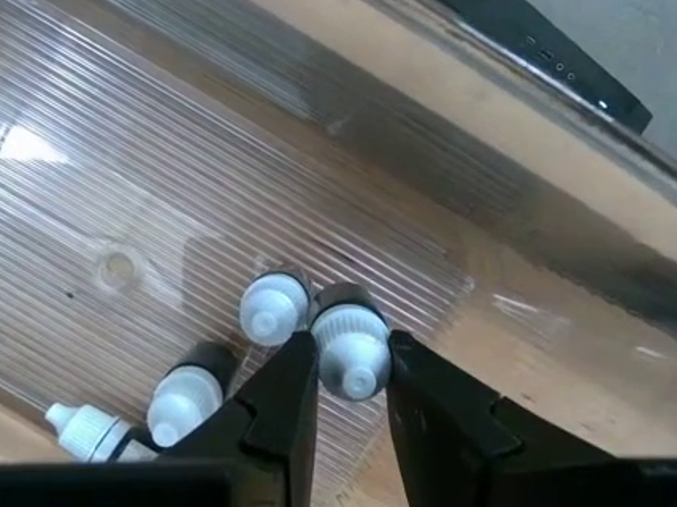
What is the distance between the camera and the surface at [533, 141]?
[1] 7.5 centimeters [2] 14.9 centimeters [3] 3.8 centimeters
[2]
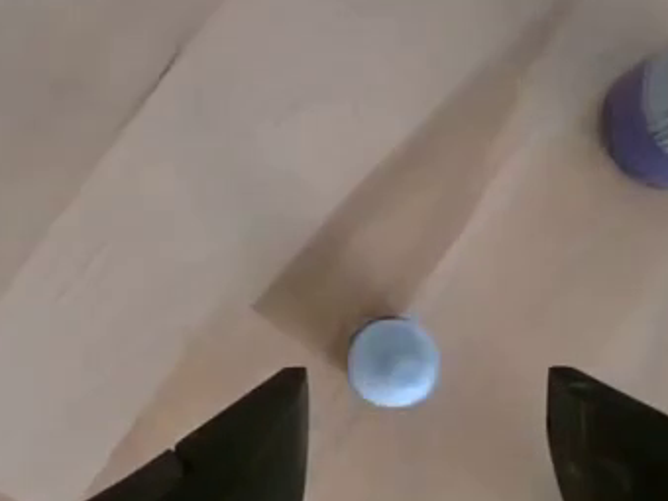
What is the distance between the camera and the surface at [405, 124]?
[1] 8.9 centimeters [2] 16.4 centimeters
[2]
